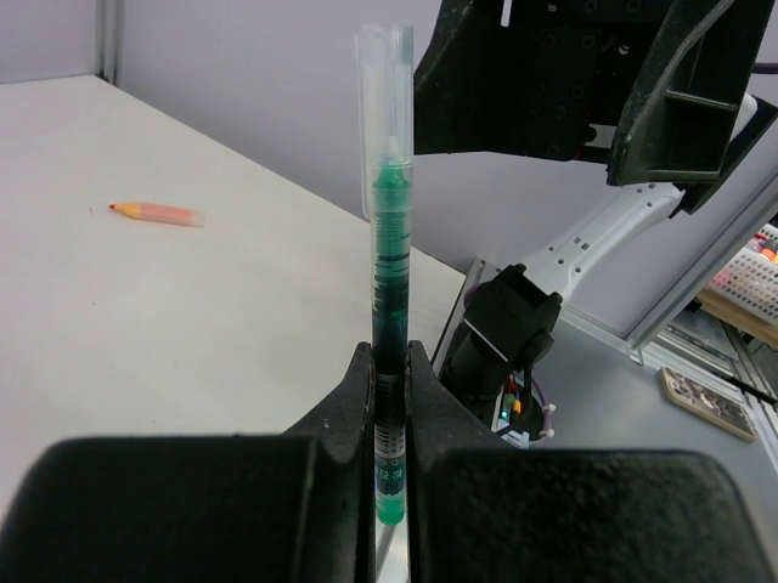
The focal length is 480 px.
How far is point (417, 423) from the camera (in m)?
0.085
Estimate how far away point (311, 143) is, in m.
0.790
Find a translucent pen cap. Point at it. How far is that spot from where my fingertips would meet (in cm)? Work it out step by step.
Where the fingertips would meet: at (390, 353), depth ≈ 14.9 cm
Translucent pen cap: at (387, 103), depth ≈ 10.4 cm
Forward = object depth − fingertip depth = 10.4 − 14.9 = -4.5 cm
Right of the fingertips ≈ 0.0 cm
Down from the fingertips ≈ -6.0 cm
Distance = √(forward² + right² + down²) = √((-4.5)² + 0.0² + (-6.0)²) = 7.5 cm
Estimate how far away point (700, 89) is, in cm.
15.8
